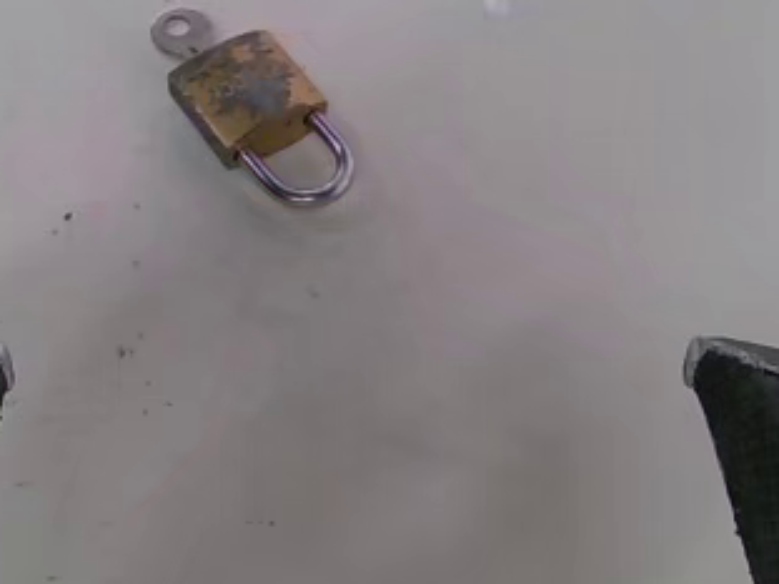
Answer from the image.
Would a 6 centimetres slot accommodate the brass padlock at (241, 88) widthwise? True or false? True.
